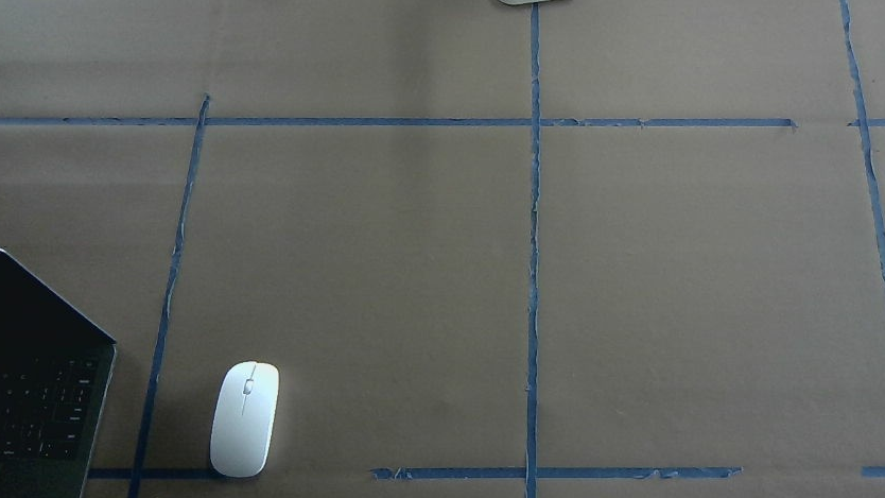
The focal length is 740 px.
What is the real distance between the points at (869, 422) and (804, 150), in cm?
31.8
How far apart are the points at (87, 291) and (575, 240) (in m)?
0.549
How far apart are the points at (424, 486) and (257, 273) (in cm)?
30.2
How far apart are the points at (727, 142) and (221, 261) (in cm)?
60.6
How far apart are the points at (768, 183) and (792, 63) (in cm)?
17.2
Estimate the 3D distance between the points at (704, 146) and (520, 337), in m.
0.319
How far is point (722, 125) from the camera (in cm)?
89.8
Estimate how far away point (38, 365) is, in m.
0.785
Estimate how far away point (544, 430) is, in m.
0.771
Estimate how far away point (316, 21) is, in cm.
94.5
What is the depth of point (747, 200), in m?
0.866
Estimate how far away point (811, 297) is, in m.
0.825
